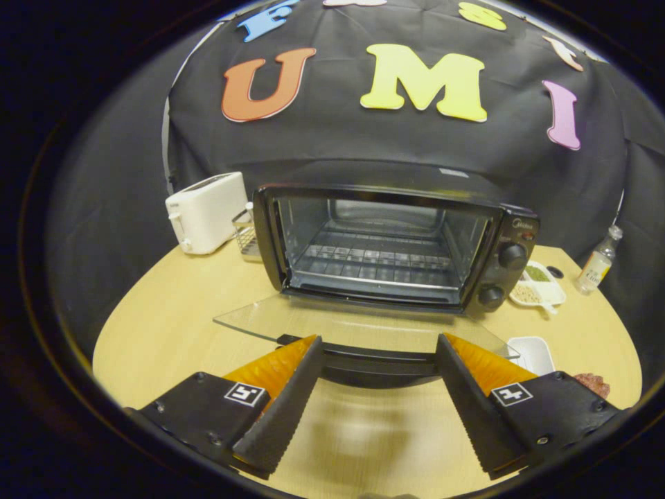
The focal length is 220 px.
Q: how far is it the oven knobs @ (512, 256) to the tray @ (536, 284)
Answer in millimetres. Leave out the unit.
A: 237
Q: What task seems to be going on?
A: Opening or closing the oven door
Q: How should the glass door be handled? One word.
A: Gently
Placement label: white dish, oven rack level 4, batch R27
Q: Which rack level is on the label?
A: Level 4
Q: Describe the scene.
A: A gripper with black and orange fingers faces a black countertop oven with its glass door open on a light wooden table. A white toaster stands to the left, with white dishes and a clear bottle to the right. Colourful letters hang on a black cloth behind.
